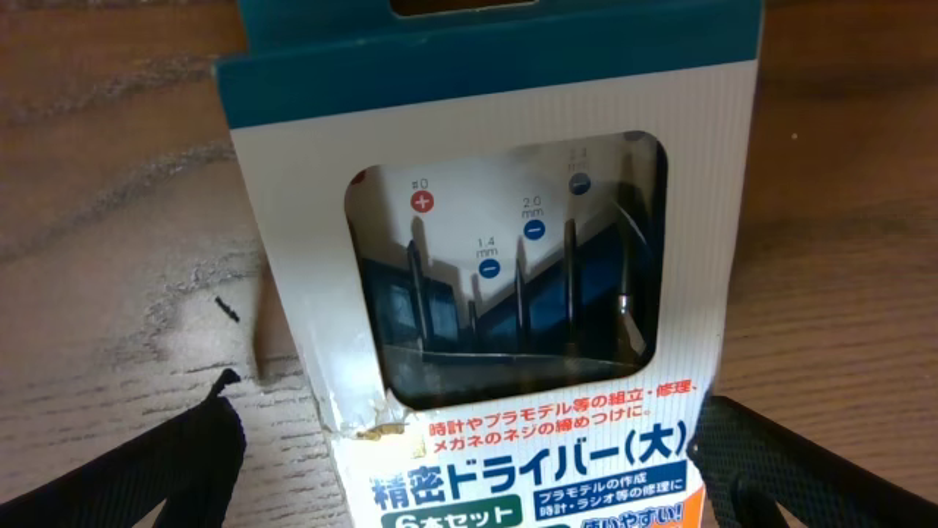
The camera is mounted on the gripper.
Move the jaws to point at the box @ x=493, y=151: how far each way? right: 0.4 centimeters, up: 5.7 centimeters
